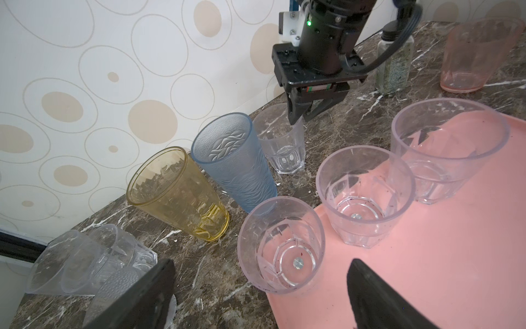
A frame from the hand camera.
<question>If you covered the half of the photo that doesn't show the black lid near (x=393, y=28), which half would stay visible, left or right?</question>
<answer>right</answer>
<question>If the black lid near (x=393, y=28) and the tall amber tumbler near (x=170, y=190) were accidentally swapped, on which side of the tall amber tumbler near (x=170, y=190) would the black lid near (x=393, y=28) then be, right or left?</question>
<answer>left</answer>
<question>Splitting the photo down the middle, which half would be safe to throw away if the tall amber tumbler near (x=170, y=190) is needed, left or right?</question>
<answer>right</answer>
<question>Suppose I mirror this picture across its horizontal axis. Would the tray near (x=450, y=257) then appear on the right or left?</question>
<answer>right</answer>
